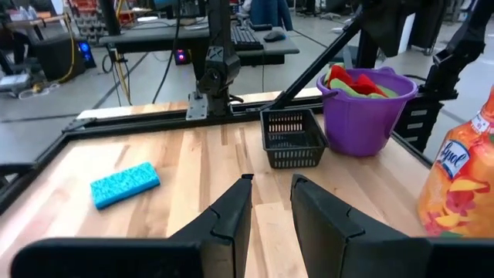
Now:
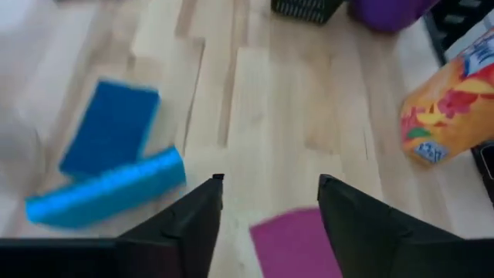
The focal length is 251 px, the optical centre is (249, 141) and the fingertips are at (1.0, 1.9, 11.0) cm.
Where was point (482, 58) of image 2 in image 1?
[454, 161]
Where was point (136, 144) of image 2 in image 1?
out of view
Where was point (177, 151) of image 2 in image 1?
out of view
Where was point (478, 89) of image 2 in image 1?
[469, 186]
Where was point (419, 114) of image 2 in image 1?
[437, 218]
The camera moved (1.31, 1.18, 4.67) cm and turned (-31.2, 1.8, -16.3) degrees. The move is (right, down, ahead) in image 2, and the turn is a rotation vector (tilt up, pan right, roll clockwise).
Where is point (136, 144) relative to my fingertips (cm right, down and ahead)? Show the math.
Match in image 1: out of view, so can't triangulate
Estimated depth: about 23.9 cm
Right of the camera = (x - centre x) * depth / focal length = (136 - 249) * 23.9 / 251 = -10.8 cm
Down from the camera = (y - centre y) * depth / focal length = (144 - 141) * 23.9 / 251 = 0.3 cm
From the fingertips = (right, down, depth) - fingertips = (-10.8, 0.3, 23.9) - (1.0, 1.9, 11.0) = (-11.8, -1.6, 12.9) cm
Would closing now pinch that exact spot? no
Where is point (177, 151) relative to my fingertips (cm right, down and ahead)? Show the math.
Match in image 1: out of view, so can't triangulate
Estimated depth: about 19.4 cm
Right of the camera = (x - centre x) * depth / focal length = (177 - 249) * 19.4 / 251 = -5.6 cm
Down from the camera = (y - centre y) * depth / focal length = (151 - 141) * 19.4 / 251 = 0.8 cm
From the fingertips = (right, down, depth) - fingertips = (-5.6, 0.8, 19.4) - (1.0, 1.9, 11.0) = (-6.6, -1.1, 8.4) cm
Would closing now pinch that exact spot? no
